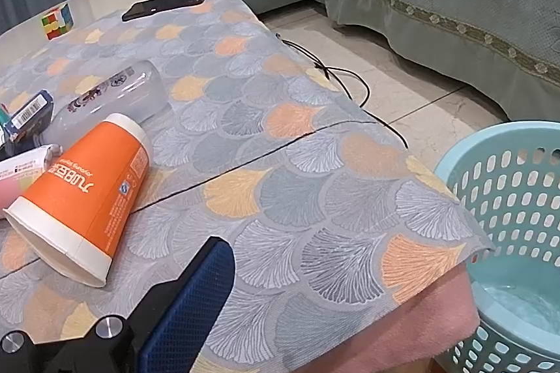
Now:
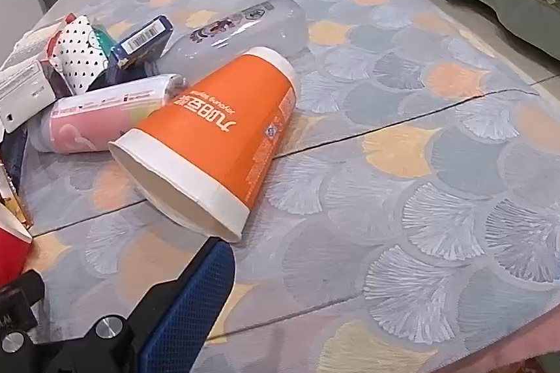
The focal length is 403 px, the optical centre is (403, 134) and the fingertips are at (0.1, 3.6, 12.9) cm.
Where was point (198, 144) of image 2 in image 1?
[66, 206]
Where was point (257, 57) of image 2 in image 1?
[111, 123]
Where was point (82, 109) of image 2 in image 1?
out of view
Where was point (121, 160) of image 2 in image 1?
[14, 225]
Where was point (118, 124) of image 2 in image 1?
[12, 193]
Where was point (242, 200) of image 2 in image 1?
[104, 251]
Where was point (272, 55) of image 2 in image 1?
[123, 120]
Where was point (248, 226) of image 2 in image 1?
[111, 272]
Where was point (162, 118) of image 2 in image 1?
[40, 185]
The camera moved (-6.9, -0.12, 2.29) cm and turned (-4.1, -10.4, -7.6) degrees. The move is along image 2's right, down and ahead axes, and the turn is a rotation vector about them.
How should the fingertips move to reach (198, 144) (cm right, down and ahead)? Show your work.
In image 1: (66, 206)
Lens distortion: too large to triangulate
Depth by eye ≈ 19.6 cm
Right of the camera ≈ -11.0 cm
Down from the camera ≈ 0.5 cm
Offset = (right, down, depth) − fingertips = (-11.0, 0.5, 19.6) − (0.1, 3.6, 12.9) = (-11.1, -3.1, 6.7) cm
If I closed now, would that point be between the fingertips? no
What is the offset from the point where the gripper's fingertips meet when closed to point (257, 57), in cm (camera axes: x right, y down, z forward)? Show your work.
In image 1: (111, 123)
Lens distortion: too large to triangulate
Depth by eye ≈ 24.9 cm
Right of the camera ≈ -9.6 cm
Down from the camera ≈ -5.1 cm
Offset = (right, down, depth) − fingertips = (-9.6, -5.1, 24.9) − (0.1, 3.6, 12.9) = (-9.7, -8.7, 12.0) cm
If I closed now, would that point be between the fingertips? no
